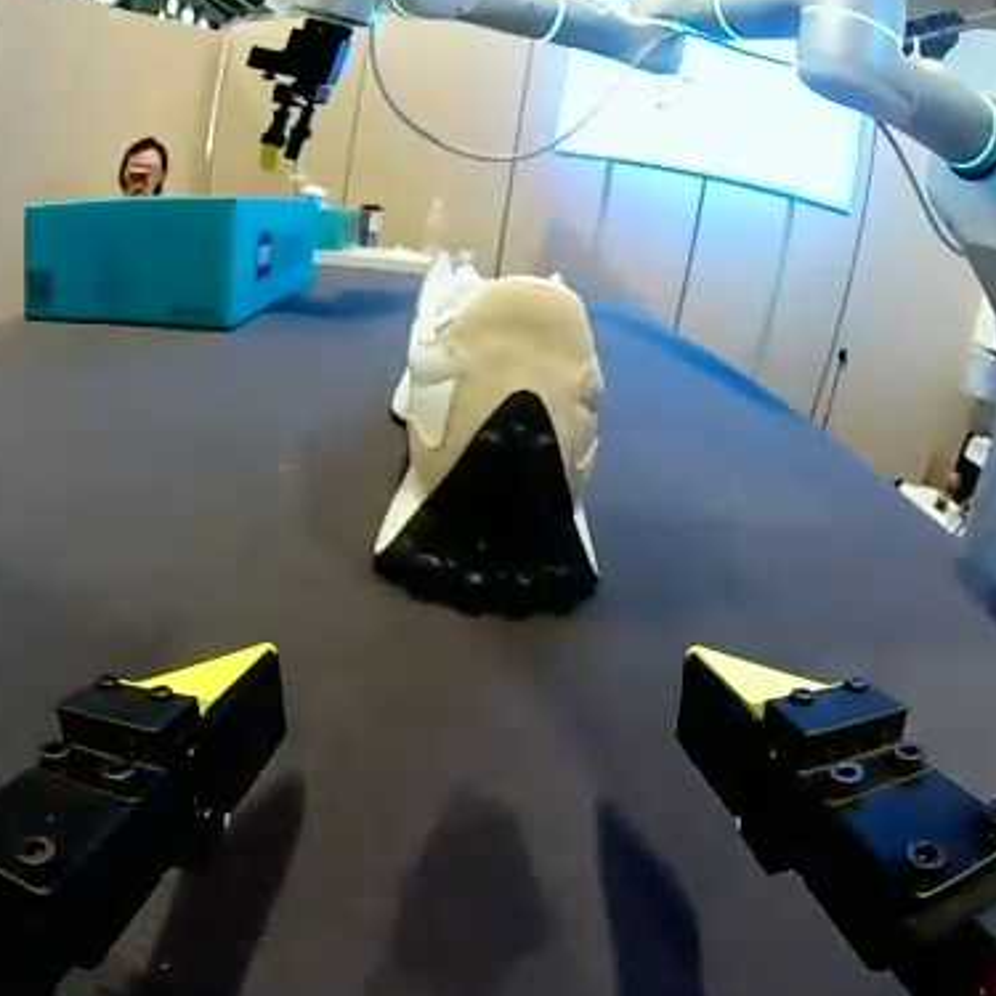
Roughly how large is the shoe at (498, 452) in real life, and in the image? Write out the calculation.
True size ≈ 12.6 cm
Edges: (480, 613), (519, 278)
Size in pixels = √((519 - 480)² + (613 - 278)²) = 337 px
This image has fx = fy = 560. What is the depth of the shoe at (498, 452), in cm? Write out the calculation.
Distance from the camera = focal length × true size / size in pixels = 560 × 12.6 / 337 = 20.9 cm
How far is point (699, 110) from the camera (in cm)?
152.8
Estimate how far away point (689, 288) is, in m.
2.23
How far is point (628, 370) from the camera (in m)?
0.62
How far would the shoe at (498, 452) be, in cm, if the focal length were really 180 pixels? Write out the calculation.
Distance from the camera = focal length × true size / size in pixels = 180 × 12.6 / 337 = 6.7 cm
